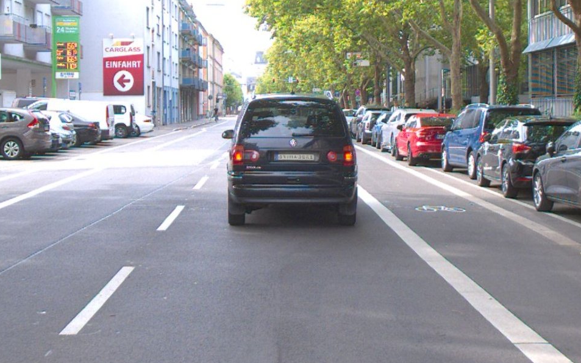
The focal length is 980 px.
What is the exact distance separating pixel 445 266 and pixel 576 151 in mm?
4671

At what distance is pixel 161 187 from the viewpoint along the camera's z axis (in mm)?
19012

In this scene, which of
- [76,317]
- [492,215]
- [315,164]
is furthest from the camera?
[492,215]

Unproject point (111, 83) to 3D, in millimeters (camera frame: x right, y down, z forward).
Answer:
(-13252, -6919, 72746)

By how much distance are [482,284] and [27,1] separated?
52.8 m

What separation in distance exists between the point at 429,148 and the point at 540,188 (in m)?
11.4

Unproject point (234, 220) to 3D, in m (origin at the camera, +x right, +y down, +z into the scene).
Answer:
(-0.73, 0.49, 12.86)

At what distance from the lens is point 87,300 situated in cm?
834

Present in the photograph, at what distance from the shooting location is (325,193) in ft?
40.3

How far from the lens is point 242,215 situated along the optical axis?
41.7 ft

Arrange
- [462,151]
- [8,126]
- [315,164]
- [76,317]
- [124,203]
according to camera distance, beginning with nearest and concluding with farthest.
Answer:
[76,317]
[315,164]
[124,203]
[462,151]
[8,126]

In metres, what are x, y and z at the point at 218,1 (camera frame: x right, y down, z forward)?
(-5.11, -12.10, 68.91)

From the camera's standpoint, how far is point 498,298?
27.8 feet

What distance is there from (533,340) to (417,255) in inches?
157

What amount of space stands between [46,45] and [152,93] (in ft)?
75.0

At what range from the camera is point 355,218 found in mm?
12859

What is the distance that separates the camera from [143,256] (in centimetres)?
1086

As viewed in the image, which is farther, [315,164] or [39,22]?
[39,22]

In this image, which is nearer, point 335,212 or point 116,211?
point 335,212

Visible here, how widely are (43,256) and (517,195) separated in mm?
9913

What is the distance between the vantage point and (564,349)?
6.68m

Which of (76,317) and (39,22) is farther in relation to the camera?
(39,22)

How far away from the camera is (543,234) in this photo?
1281 centimetres
